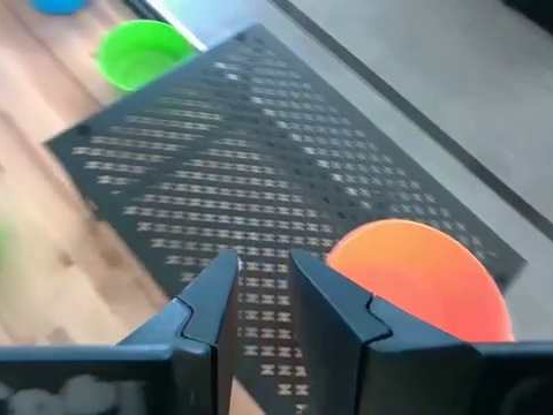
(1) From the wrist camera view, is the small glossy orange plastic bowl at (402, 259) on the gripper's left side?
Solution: No.
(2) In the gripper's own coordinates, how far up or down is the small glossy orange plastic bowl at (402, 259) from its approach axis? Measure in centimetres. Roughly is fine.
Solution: Down: 6cm.
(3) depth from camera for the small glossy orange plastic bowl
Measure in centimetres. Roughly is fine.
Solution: 25cm.
